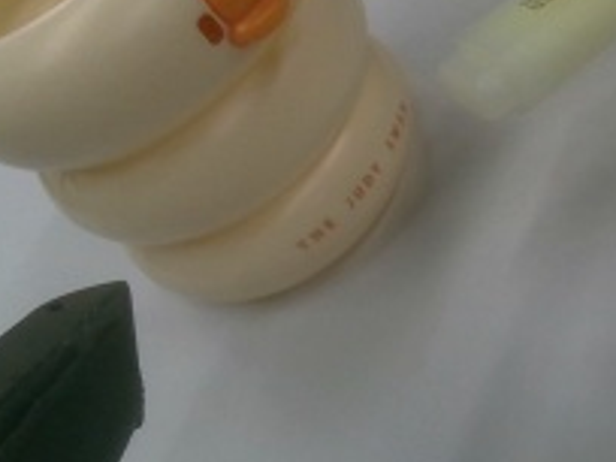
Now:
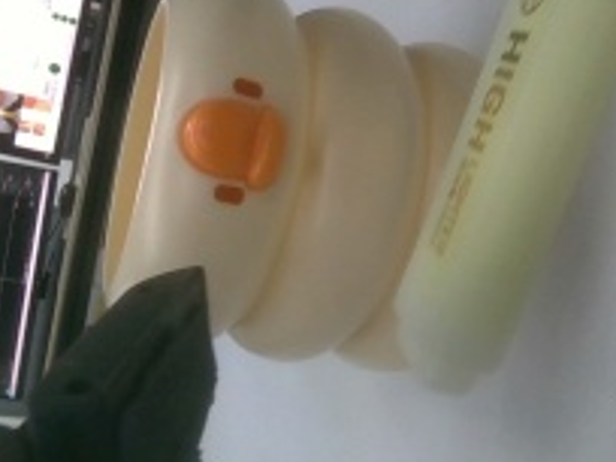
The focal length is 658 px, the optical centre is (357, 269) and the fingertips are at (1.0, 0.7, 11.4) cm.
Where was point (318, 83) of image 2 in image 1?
out of view
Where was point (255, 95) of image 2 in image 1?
out of view
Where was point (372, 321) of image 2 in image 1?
[238, 226]
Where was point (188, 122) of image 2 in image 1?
out of view
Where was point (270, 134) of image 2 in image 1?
[276, 2]
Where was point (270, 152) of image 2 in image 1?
[266, 19]
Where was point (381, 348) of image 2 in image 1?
[206, 268]
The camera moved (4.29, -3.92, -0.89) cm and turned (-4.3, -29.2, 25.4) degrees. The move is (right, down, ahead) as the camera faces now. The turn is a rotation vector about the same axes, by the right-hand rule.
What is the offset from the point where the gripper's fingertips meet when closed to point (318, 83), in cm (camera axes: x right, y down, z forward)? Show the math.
Same point in image 1: out of view, so can't triangulate
Depth by eye ≈ 15.6 cm
Right of the camera = (x - centre x) × depth / focal length = (318 - 357) × 15.6 / 658 = -0.9 cm
Down from the camera = (y - centre y) × depth / focal length = (83 - 269) × 15.6 / 658 = -4.4 cm
From the fingertips = (right, down, depth) - fingertips = (-0.9, -4.4, 15.6) - (1.0, 0.7, 11.4) = (-1.9, -5.1, 4.2) cm
Between the fingers? no
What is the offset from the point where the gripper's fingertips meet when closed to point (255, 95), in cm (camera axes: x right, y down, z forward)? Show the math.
Same point in image 1: out of view, so can't triangulate
Depth by eye ≈ 13.9 cm
Right of the camera = (x - centre x) × depth / focal length = (255 - 357) × 13.9 / 658 = -2.2 cm
Down from the camera = (y - centre y) × depth / focal length = (95 - 269) × 13.9 / 658 = -3.7 cm
From the fingertips = (right, down, depth) - fingertips = (-2.2, -3.7, 13.9) - (1.0, 0.7, 11.4) = (-3.2, -4.4, 2.5) cm
Between the fingers? no
